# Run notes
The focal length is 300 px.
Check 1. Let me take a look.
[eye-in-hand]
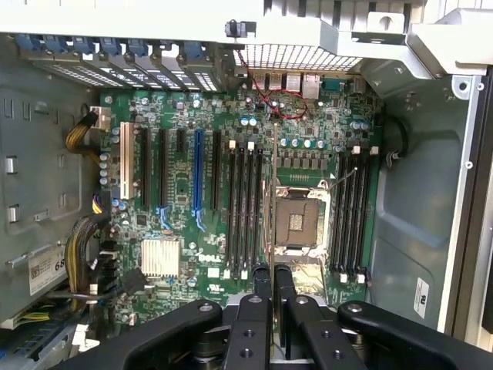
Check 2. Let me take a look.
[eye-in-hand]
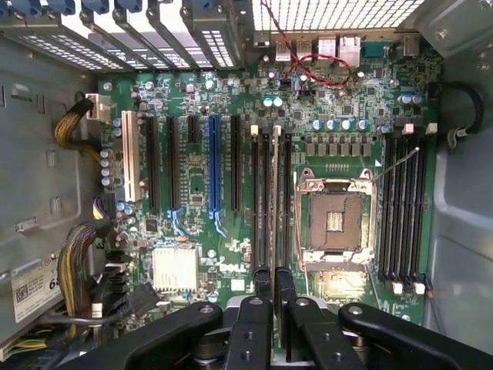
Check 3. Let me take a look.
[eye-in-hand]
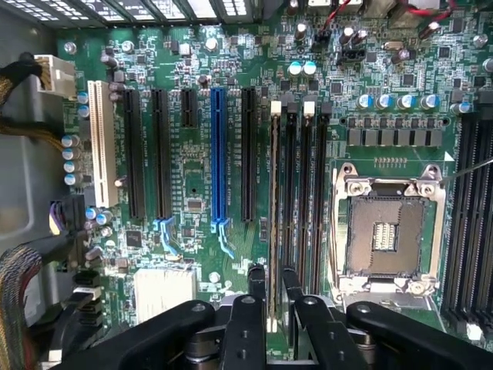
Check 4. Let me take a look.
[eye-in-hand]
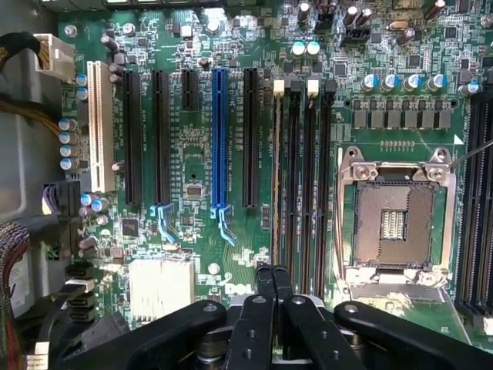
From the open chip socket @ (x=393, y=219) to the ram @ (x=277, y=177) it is 8 centimetres.
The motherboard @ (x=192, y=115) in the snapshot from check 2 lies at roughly 29 centimetres from the camera.
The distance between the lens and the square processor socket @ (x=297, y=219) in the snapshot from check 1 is 36 centimetres.
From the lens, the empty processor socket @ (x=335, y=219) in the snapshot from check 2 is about 29 centimetres away.
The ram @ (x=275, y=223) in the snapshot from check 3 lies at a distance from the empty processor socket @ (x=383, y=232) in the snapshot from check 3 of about 8 centimetres.
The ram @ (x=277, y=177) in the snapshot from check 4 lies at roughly 20 centimetres from the camera.
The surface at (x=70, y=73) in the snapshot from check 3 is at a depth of 21 centimetres.
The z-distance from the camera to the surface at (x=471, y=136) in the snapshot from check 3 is 19 centimetres.
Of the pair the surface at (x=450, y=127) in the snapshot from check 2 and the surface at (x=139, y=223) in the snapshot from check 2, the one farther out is the surface at (x=139, y=223) in the snapshot from check 2.
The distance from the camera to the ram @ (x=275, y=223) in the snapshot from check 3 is 22 centimetres.
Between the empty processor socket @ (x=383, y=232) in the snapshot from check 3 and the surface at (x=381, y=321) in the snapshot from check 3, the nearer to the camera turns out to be the surface at (x=381, y=321) in the snapshot from check 3.
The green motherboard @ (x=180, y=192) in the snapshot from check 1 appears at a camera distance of 36 centimetres.
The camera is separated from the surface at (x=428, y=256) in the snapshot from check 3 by 21 centimetres.
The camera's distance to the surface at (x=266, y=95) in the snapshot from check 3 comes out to 20 centimetres.
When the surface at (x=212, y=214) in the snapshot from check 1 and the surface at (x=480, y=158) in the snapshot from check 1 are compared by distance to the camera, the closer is the surface at (x=480, y=158) in the snapshot from check 1.
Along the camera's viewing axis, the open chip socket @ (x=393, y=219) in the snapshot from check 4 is 20 centimetres out.
